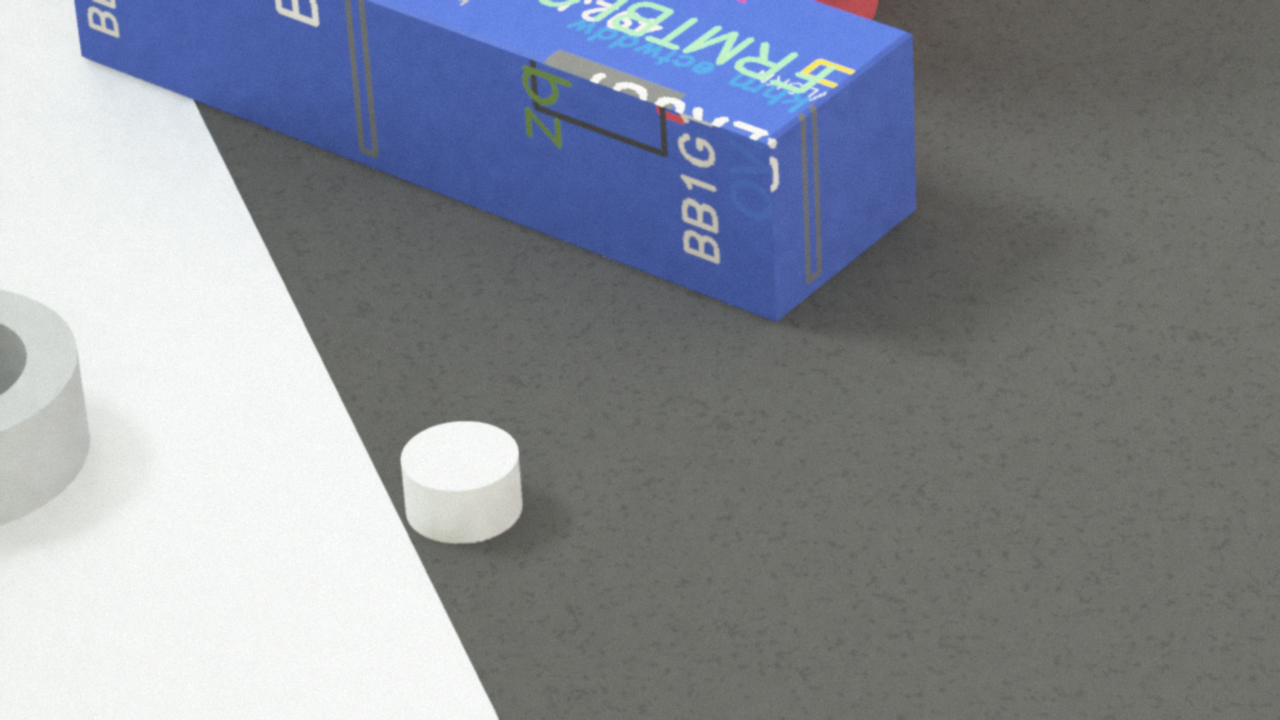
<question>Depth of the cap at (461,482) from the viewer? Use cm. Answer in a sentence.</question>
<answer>From where the picture was taken, the cap at (461,482) is about 81.3 cm away.</answer>
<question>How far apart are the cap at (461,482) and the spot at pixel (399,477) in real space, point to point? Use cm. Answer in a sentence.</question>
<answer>The cap at (461,482) and the spot at pixel (399,477) are 2.5 cm apart.</answer>
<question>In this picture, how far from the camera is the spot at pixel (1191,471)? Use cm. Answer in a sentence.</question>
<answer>The distance between the camera and the spot at pixel (1191,471) comes out to 82.5 cm.</answer>
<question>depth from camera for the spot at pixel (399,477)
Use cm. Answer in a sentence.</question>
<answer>The spot at pixel (399,477) is at a depth of 83.5 cm.</answer>
